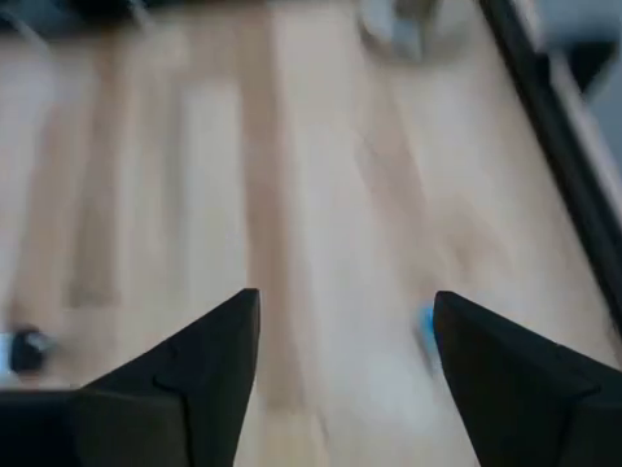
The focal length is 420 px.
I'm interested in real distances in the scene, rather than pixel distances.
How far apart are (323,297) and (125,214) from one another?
167 millimetres

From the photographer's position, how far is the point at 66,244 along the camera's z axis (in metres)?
0.315

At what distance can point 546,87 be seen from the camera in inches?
12.75

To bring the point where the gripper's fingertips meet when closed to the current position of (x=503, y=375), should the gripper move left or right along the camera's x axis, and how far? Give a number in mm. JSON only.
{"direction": "right", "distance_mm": 24}

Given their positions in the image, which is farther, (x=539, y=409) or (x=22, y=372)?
(x=22, y=372)

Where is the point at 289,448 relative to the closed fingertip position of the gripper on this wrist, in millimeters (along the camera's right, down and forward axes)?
(-23, 106, 134)

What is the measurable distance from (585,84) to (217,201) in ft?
1.008

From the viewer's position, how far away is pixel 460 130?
0.329 metres

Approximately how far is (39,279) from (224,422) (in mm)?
292

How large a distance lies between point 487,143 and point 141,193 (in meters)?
0.271

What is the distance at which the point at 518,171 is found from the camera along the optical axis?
0.309 m

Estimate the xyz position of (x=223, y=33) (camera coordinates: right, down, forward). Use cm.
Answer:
(-8.4, -19.1, 40.0)

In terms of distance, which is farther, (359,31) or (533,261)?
(359,31)

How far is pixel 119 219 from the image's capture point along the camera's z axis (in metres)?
0.320

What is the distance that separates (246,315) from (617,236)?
28.0 centimetres

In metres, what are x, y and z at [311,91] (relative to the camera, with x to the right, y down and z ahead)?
(0.000, -0.121, 0.359)

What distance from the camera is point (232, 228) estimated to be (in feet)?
1.013

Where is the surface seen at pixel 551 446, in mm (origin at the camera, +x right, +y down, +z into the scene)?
(36, 32, 62)

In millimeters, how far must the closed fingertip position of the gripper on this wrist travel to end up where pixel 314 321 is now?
170

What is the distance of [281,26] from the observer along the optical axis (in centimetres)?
39.6

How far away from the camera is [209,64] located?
0.384m

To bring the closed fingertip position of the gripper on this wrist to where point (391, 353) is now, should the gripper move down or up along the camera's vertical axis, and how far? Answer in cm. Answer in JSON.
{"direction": "down", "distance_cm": 5.6}

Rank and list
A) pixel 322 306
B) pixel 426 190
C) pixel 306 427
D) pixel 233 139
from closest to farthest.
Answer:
pixel 306 427, pixel 322 306, pixel 426 190, pixel 233 139

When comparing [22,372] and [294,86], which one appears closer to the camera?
[22,372]

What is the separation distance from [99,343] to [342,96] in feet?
0.867

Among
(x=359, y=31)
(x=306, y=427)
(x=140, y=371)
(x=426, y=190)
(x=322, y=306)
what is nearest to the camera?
(x=140, y=371)

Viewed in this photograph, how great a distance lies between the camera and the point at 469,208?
0.300 m
